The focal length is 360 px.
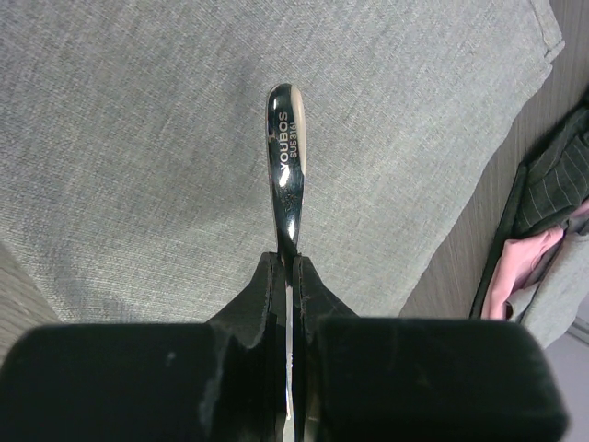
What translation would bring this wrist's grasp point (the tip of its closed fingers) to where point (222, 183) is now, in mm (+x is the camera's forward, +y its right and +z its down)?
(9, -29, -35)

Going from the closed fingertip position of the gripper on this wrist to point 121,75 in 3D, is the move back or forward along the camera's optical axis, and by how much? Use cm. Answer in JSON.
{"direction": "back", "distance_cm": 2.9}

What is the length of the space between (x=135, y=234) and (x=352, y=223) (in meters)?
0.123

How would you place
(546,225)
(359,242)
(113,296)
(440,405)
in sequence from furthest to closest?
(546,225), (359,242), (113,296), (440,405)

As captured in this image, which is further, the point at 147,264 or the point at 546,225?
the point at 546,225

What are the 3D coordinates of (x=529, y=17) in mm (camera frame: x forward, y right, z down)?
(231, 151, -132)

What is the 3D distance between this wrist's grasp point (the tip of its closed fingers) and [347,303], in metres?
0.117

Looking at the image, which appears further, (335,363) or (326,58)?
(326,58)

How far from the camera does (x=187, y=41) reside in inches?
5.01

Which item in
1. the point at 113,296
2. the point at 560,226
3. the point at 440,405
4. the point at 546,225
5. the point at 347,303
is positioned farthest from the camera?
the point at 560,226

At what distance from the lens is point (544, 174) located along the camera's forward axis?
30.9 centimetres

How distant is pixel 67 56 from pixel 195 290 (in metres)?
0.108

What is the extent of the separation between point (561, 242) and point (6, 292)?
0.440 m

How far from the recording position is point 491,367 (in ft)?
0.103

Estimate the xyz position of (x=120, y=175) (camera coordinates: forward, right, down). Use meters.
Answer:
(0.134, -0.065, -0.018)

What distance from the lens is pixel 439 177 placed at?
249 millimetres

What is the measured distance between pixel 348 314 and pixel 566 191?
1.042ft

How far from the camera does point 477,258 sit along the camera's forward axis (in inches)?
13.79

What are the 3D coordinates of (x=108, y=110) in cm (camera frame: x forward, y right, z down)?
(12.3, -6.4, -3.8)

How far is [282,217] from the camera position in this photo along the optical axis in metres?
0.134

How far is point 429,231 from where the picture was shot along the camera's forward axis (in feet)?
0.869

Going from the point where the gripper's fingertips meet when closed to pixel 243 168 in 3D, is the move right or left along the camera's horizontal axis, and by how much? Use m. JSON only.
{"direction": "left", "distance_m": 0.020}

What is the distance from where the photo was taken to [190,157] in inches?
5.74

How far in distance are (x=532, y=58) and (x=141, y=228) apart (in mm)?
276

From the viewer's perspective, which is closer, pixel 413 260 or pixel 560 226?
pixel 413 260

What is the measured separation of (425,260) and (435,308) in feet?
0.288

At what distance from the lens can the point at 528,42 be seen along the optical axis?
24.2 centimetres
